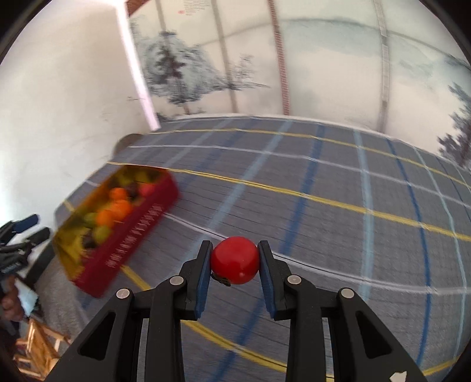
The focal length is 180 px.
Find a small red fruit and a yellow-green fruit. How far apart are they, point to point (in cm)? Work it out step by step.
Small red fruit: at (234, 257), depth ≈ 10.2 cm
Yellow-green fruit: at (102, 232), depth ≈ 22.7 cm
Offset across the image ≈ 20.8 cm
Depth offset = 22.7 - 10.2 = 12.5 cm
Distance = √(offset across the image² + depth offset²) = √(20.8² + 12.5²) = 24.3 cm
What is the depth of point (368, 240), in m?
0.178
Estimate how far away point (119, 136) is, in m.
1.476
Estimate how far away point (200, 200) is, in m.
0.289
